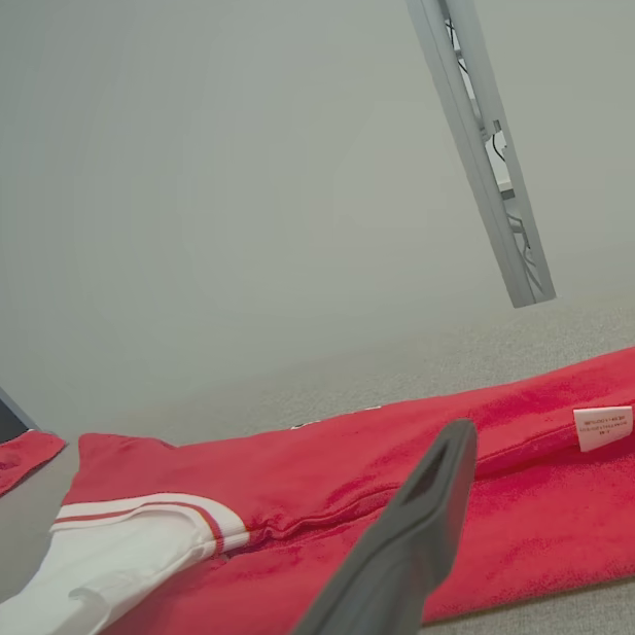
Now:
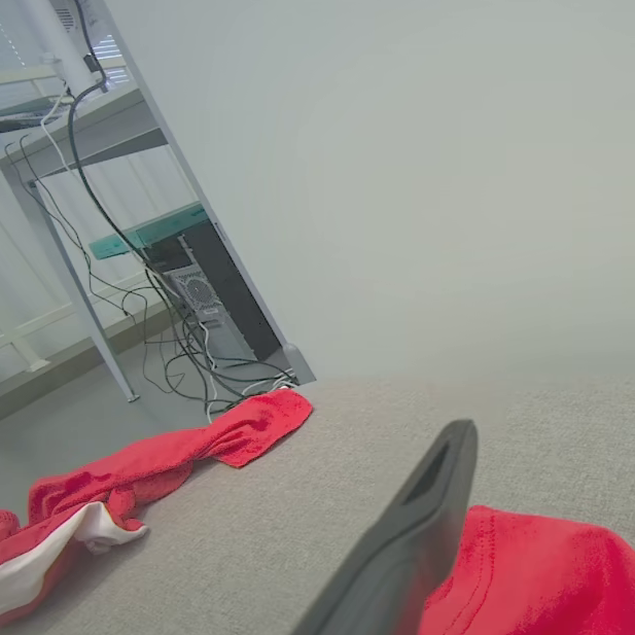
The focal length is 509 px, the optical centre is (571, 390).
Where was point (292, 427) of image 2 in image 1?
[45, 458]
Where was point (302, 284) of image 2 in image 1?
[45, 359]
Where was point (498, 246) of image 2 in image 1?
[256, 275]
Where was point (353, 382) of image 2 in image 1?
[110, 414]
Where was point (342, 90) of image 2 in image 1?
[55, 148]
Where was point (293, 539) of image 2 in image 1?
[53, 522]
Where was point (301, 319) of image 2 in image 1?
[51, 399]
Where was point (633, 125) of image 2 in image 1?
[352, 147]
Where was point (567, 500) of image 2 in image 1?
[305, 417]
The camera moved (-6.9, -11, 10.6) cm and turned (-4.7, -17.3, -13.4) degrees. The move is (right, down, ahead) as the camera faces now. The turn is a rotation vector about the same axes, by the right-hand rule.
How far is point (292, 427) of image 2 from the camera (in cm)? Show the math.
Same point in image 1: (45, 458)
Lens distortion: too large to triangulate
Depth by eye ~ 47.1 cm
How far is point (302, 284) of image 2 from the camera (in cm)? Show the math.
Same point in image 1: (45, 359)
Lens distortion: too large to triangulate
Depth by eye ~ 96.8 cm
